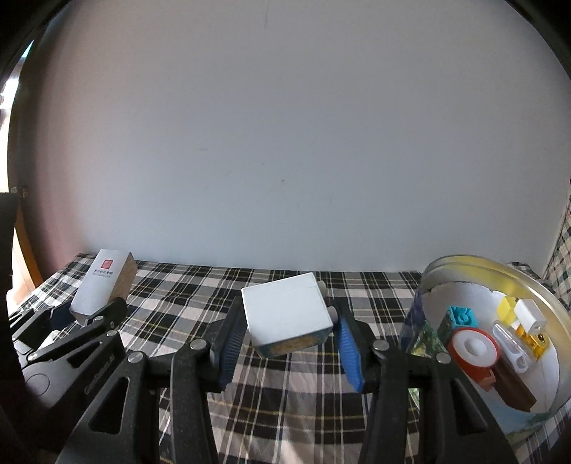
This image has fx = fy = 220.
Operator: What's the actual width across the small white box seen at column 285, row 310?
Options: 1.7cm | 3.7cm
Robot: 3.7cm
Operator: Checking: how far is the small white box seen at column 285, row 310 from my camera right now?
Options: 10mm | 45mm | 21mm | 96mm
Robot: 96mm
